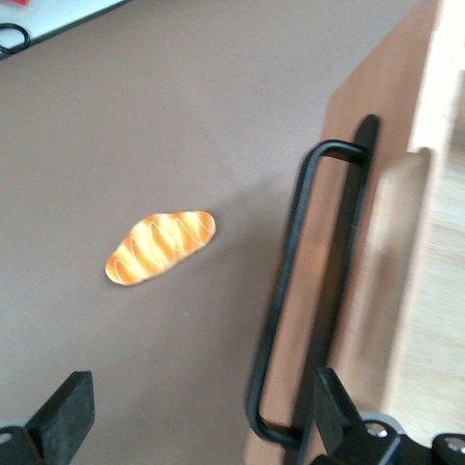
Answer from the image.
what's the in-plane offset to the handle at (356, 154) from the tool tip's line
83 millimeters right, 90 millimeters up
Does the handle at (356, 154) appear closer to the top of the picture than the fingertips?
yes
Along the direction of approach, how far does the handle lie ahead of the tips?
59 millimeters
